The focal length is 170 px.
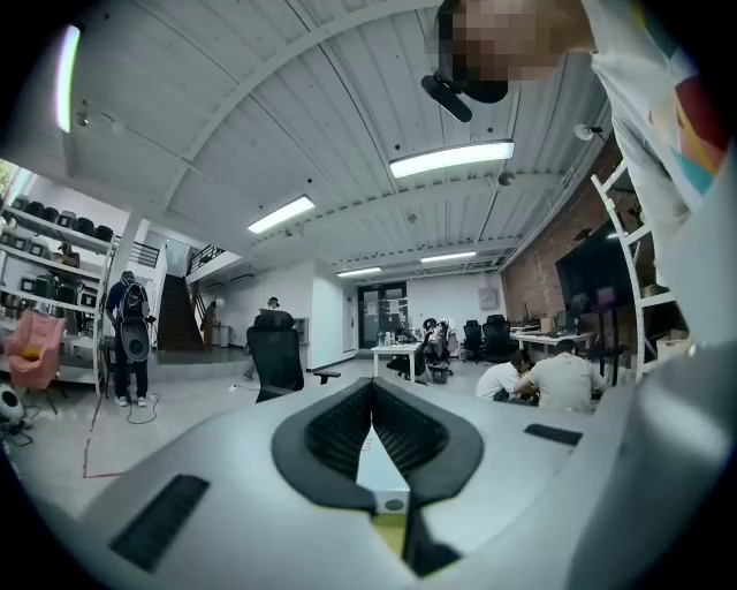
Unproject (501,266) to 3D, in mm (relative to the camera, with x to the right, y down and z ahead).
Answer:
(3774, -745, 4134)

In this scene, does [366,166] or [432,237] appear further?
[432,237]

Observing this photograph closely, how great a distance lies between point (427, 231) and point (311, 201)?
7.382 feet

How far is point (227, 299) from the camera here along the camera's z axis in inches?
188.09

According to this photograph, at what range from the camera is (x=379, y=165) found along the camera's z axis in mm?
1740

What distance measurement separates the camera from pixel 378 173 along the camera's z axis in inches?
73.21

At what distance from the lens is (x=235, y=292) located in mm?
4721

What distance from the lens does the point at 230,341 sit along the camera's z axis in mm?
4450

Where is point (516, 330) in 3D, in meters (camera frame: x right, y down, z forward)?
(2.960, 0.736, 2.774)

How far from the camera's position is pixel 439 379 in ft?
8.90

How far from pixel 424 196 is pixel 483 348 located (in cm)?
406.4

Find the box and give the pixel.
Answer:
(379,468)

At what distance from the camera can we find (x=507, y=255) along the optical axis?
3.70m

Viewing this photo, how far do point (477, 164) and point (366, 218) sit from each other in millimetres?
1817

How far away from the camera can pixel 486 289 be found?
4614mm

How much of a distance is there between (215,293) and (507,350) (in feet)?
26.92

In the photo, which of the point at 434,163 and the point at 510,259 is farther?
the point at 510,259

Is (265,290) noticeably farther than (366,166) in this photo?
Yes
